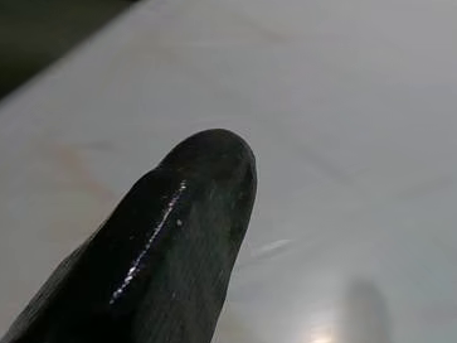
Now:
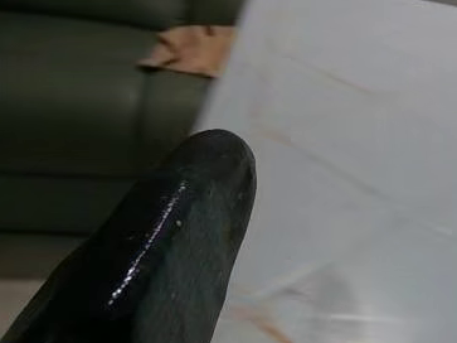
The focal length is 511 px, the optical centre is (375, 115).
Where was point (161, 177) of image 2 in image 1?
on the gripper
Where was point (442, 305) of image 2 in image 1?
hidden
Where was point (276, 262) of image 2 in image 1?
[113, 133]
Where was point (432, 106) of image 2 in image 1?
[334, 54]
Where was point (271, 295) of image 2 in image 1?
[96, 151]
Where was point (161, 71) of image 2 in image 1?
hidden
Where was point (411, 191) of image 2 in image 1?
[270, 105]
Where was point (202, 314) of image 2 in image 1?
on the gripper
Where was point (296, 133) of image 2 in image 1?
[188, 56]
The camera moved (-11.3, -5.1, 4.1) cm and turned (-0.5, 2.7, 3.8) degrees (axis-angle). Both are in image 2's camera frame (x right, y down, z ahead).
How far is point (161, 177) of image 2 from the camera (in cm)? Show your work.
In image 1: it moves with the camera, so can't triangulate
Depth ≈ 7.8 cm
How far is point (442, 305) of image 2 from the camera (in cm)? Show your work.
In image 1: hidden, so can't triangulate
Depth ≈ 23.5 cm
